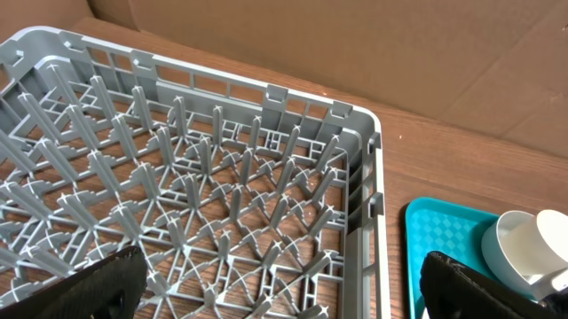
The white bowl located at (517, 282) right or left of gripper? right
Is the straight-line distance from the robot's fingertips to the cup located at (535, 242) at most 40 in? yes
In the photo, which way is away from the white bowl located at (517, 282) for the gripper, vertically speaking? up
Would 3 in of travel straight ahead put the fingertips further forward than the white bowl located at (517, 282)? no
